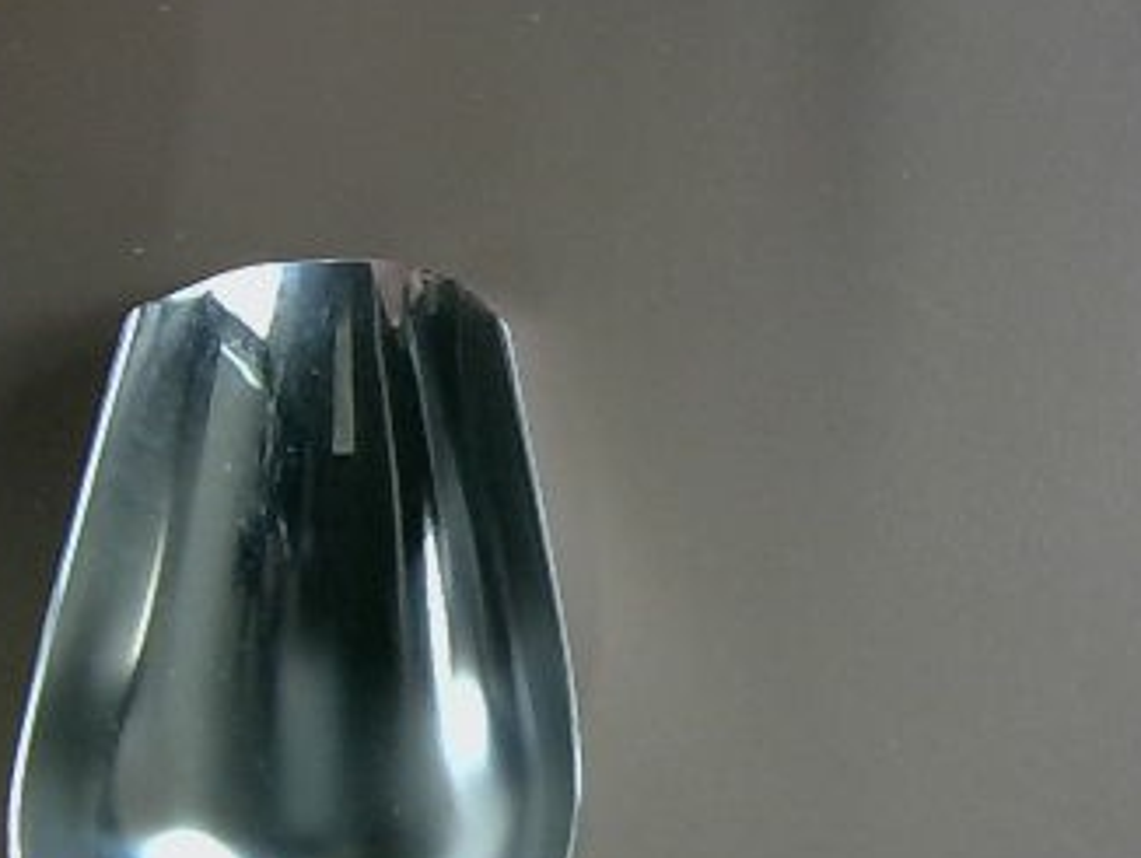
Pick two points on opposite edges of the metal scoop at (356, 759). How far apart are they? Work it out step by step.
Physical size ≈ 9.6 cm
Edges: (33, 695), (576, 803)
Size in the image = √((576 − 33)² + (803 − 695)²) = 554 px
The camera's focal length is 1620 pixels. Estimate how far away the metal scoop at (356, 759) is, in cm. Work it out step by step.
Distance from the camera = focal length × physical size ÷ size in the image = 1620 × 9.6 ÷ 554 = 28.1 cm
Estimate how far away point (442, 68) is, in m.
0.314
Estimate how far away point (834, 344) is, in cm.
31.9
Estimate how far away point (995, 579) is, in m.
0.322
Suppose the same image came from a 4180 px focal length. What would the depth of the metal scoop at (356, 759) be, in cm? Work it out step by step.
Distance from the camera = focal length × physical size ÷ size in the image = 4180 × 9.6 ÷ 554 = 72.4 cm
